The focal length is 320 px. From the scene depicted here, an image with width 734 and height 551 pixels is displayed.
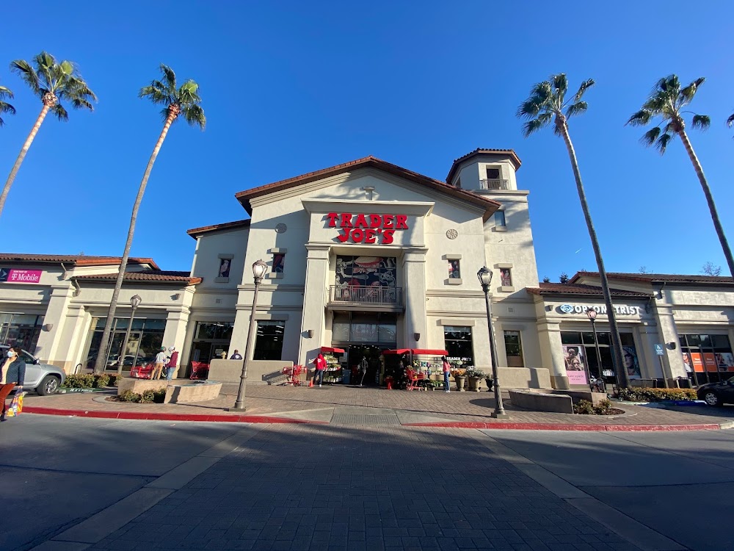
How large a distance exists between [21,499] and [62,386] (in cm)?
1275

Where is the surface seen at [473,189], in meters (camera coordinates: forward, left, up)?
(25.16, -8.33, 6.67)

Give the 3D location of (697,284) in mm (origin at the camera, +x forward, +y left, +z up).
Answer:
(21188, -21730, -603)

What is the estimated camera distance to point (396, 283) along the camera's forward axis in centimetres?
2066

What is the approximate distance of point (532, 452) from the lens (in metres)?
6.36

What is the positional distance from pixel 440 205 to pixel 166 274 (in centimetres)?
2065

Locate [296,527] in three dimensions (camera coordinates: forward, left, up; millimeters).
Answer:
(3236, 704, -2523)

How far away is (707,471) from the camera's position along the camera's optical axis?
5.45 meters

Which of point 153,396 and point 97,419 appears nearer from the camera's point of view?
point 97,419

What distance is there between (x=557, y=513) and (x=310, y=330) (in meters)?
15.9

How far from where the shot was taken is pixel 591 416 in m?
10.4

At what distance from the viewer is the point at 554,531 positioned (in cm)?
334

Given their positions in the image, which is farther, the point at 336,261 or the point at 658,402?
the point at 336,261

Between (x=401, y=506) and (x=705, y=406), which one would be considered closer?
(x=401, y=506)

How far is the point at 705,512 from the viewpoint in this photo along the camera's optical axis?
151 inches

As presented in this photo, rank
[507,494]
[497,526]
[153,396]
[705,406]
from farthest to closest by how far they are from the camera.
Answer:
[705,406] → [153,396] → [507,494] → [497,526]

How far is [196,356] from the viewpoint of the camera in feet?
67.4

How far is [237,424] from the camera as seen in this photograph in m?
8.30

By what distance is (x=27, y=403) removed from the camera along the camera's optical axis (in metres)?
9.52

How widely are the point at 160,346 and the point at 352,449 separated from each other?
18.7 metres

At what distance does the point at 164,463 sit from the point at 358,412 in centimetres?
598

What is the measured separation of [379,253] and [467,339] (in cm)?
768

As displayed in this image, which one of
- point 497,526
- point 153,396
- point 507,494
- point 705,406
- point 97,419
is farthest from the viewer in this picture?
point 705,406
